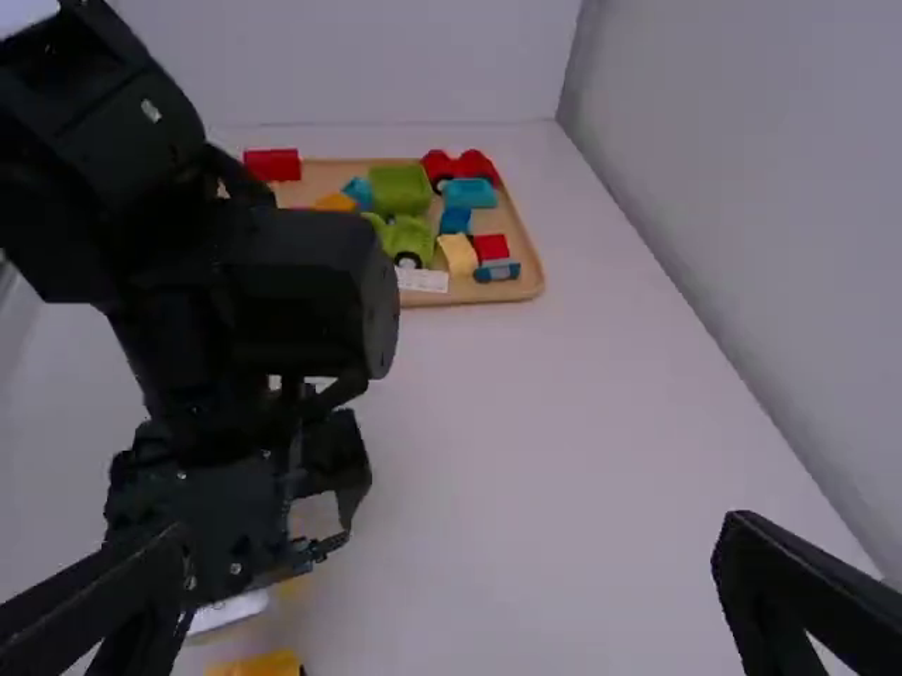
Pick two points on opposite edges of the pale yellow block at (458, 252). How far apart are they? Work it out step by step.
Actual span ≈ 4.7 cm
Edge pixels: (452, 235), (467, 275)
Span in pixels = √((467 − 452)² + (275 − 235)²) = 43 px
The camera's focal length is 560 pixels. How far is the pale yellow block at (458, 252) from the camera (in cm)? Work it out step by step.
Depth = focal length × actual span / span in pixels = 560 × 4.7 / 43 = 61.2 cm
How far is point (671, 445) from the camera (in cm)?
46.0
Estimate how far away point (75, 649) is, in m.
0.067
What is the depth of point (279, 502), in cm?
25.9
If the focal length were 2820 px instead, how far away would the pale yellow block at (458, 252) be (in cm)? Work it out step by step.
Depth = focal length × actual span / span in pixels = 2820 × 4.7 / 43 = 308.2 cm
